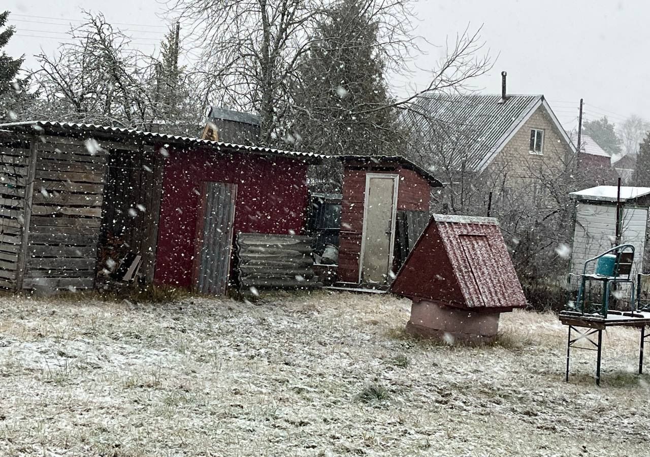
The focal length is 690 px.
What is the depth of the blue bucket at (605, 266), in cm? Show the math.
Edges: (606, 254), (606, 276)
Real size ≈ 27.5 cm
Size in the image = 276 − 254 = 22 px
Depth = focal length × real size ÷ size in the image = 690 × 27.5 ÷ 22 = 862.5 cm
